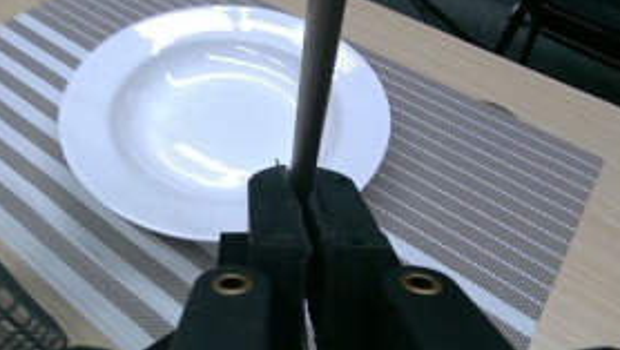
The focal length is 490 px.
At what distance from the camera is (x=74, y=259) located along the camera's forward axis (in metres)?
0.265

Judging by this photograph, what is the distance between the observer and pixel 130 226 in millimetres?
283

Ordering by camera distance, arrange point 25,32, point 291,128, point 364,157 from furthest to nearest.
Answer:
point 25,32
point 291,128
point 364,157

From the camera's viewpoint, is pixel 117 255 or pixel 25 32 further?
pixel 25 32

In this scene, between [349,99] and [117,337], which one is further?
[349,99]

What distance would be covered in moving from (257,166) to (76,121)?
117 millimetres

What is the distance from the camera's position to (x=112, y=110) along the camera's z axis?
0.305 m

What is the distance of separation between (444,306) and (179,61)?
0.325 m

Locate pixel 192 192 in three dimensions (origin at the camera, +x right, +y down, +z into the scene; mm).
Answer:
(-71, 11, 287)

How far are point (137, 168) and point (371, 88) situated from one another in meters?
0.163

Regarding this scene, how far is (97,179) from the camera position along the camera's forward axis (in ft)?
0.856

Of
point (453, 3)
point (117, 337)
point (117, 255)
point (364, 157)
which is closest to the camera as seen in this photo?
point (117, 337)

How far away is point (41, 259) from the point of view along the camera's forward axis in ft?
0.860

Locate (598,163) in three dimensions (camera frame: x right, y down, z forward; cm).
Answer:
(20.1, -0.8, 36.4)

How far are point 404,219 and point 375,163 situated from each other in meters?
0.046

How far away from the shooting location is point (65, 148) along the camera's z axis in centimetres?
26.8

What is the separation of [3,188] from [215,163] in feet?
0.447

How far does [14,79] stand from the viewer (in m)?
0.346

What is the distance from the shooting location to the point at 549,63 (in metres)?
1.465

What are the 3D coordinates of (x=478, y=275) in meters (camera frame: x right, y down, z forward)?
(0.097, 0.058, 0.295)

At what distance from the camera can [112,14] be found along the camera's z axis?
1.335ft

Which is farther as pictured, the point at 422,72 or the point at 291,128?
the point at 422,72

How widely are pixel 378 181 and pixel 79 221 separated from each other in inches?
7.55
